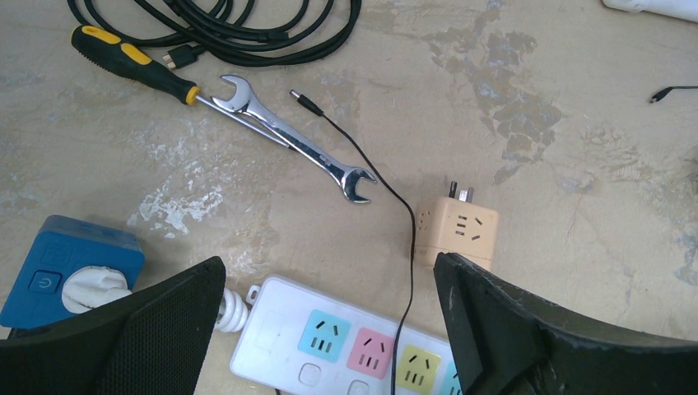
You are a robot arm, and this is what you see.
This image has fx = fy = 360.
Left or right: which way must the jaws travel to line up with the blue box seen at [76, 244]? left
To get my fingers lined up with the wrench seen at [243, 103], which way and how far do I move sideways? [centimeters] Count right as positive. -9
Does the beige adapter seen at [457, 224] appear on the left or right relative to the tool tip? right
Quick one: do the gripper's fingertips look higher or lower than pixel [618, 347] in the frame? higher
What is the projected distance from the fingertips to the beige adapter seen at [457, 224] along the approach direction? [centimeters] 9
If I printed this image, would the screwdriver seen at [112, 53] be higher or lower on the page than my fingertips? higher
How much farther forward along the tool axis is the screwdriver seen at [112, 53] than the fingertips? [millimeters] 194
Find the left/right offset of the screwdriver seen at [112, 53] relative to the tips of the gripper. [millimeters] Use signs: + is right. -186
